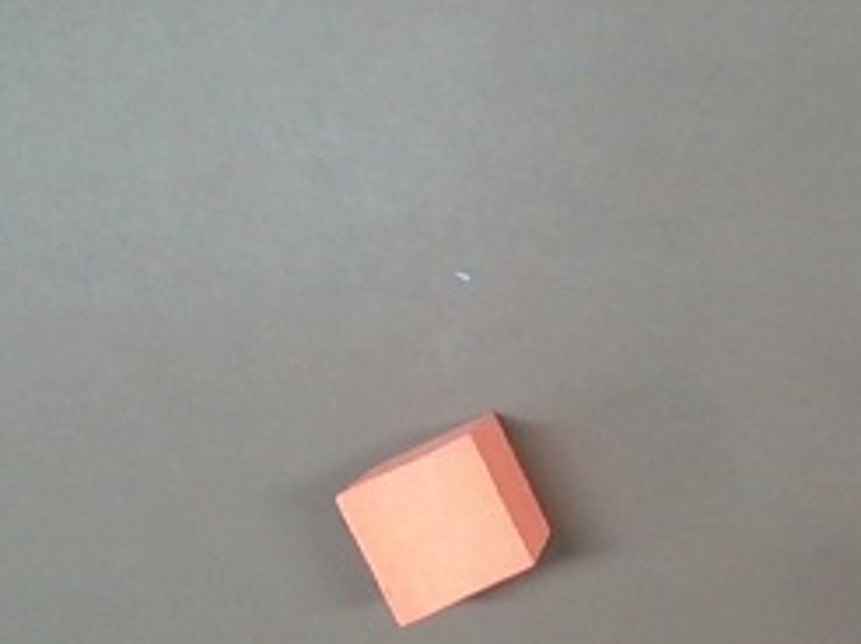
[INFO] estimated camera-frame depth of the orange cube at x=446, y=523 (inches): 20.7
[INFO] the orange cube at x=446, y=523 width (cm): 7.6
